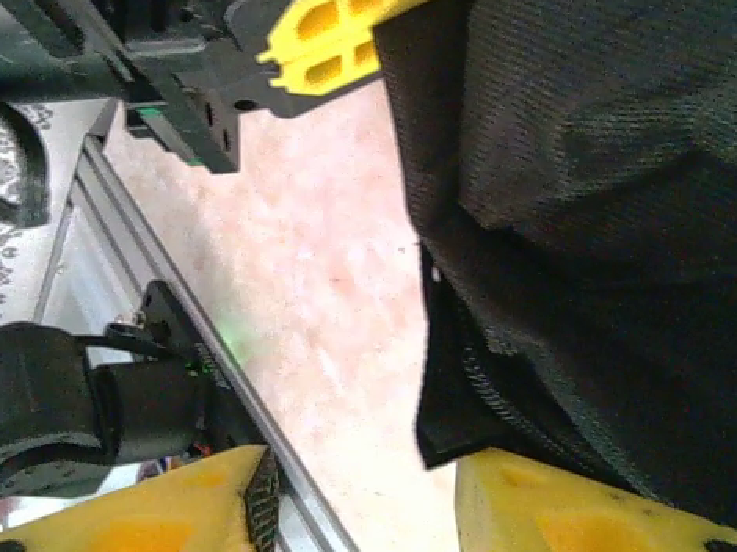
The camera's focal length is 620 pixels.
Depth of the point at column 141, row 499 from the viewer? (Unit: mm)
74 millimeters
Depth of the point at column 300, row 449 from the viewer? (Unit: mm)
343 millimeters
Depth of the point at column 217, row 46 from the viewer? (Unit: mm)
116 millimeters
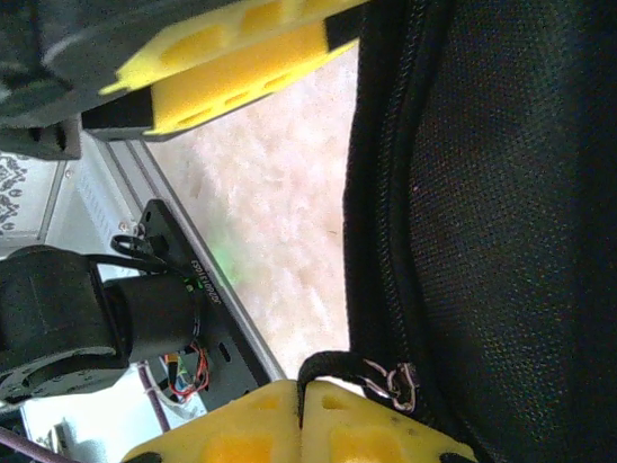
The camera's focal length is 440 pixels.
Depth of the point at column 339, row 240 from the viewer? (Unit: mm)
254 millimeters
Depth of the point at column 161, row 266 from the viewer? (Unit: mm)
344 millimeters
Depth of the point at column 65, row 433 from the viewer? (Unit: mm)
579 millimeters
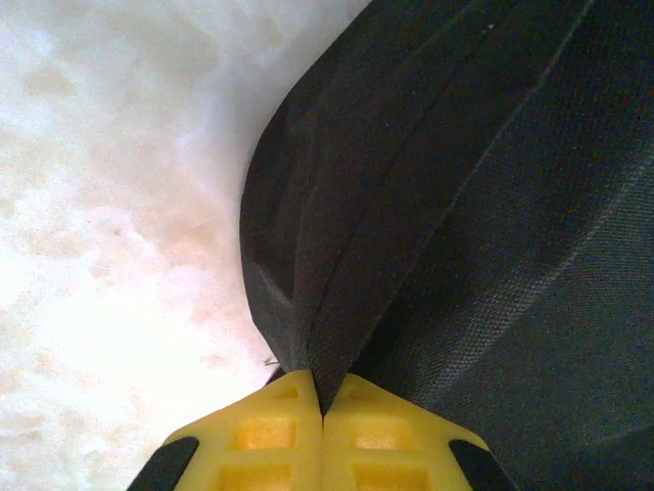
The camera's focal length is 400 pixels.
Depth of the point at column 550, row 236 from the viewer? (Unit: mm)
105 millimeters
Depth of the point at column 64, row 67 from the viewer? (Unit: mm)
133 millimeters
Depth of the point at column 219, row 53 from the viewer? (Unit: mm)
149 millimeters
